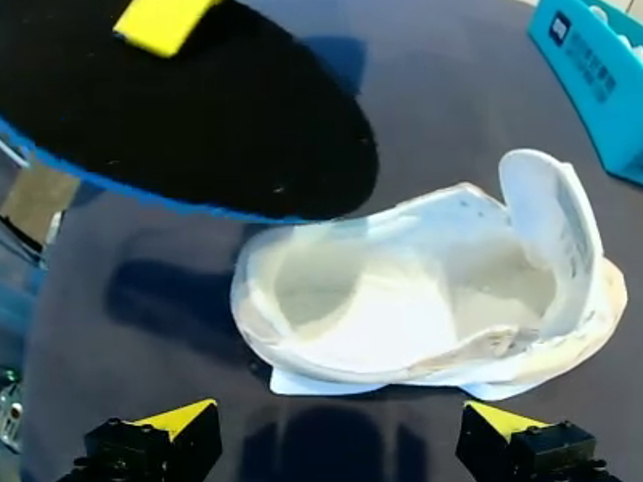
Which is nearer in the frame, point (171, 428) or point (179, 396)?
point (171, 428)

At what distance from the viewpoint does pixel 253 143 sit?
9.6 centimetres

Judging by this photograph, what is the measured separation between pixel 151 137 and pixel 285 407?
19.9 cm

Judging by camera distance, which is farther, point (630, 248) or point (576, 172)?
point (576, 172)

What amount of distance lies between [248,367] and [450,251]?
0.161 metres

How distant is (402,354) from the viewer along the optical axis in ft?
0.650

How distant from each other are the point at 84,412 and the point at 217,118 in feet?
0.921

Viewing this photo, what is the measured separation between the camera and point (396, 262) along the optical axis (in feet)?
0.647

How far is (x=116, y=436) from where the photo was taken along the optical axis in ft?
0.204

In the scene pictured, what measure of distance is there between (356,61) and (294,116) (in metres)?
0.351

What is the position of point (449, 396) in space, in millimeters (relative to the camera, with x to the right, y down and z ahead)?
(91, 109, 211)

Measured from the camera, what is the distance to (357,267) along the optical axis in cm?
19.5

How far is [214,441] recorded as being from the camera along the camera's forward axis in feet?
0.317

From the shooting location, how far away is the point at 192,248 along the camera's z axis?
278mm

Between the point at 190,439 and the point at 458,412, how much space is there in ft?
0.648

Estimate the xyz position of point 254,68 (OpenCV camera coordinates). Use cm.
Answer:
(-2.3, -5.9, 10.2)

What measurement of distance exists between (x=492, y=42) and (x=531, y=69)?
8.2 centimetres

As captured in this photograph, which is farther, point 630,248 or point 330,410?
point 630,248

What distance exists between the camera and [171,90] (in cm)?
8.3

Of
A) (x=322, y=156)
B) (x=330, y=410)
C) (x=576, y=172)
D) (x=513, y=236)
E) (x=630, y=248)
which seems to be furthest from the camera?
(x=576, y=172)

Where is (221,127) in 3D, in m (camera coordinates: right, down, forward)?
(-0.029, -0.033, 0.090)

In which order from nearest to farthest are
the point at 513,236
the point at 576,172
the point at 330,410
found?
the point at 513,236
the point at 330,410
the point at 576,172

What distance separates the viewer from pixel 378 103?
0.352 meters
